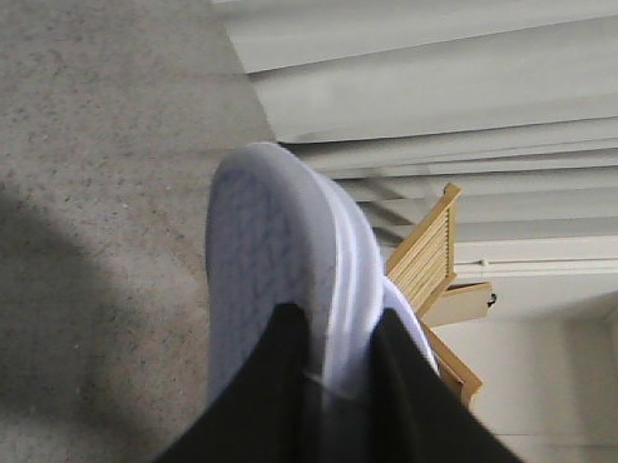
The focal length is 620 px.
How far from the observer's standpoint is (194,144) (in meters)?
0.598

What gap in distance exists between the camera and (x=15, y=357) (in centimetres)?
33.8

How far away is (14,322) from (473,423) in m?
0.311

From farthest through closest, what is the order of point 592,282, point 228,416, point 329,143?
1. point 592,282
2. point 329,143
3. point 228,416

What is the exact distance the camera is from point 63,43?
382 mm

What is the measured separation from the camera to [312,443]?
0.308 feet

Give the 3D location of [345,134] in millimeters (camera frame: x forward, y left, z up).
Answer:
(922, -55, 147)

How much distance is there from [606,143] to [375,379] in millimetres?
946

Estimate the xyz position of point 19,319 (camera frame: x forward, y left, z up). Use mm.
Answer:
(340, 152, -46)

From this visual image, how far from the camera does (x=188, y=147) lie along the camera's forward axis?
57.9 centimetres

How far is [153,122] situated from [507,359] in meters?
1.609

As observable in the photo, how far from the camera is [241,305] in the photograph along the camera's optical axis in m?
0.149

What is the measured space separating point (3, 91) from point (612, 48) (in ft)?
2.200

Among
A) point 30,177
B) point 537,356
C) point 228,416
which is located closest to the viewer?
point 228,416

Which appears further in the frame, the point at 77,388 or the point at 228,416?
the point at 77,388

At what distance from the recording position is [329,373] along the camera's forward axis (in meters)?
0.098

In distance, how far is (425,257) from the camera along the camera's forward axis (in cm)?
110.8

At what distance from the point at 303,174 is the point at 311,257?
24 millimetres

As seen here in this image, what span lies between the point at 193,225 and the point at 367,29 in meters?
0.309

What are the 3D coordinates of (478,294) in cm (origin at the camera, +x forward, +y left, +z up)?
(159.8, -43.7, -16.3)

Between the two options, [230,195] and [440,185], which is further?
[440,185]

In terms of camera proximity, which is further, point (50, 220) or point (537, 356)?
point (537, 356)

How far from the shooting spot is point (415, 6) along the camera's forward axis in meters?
0.681
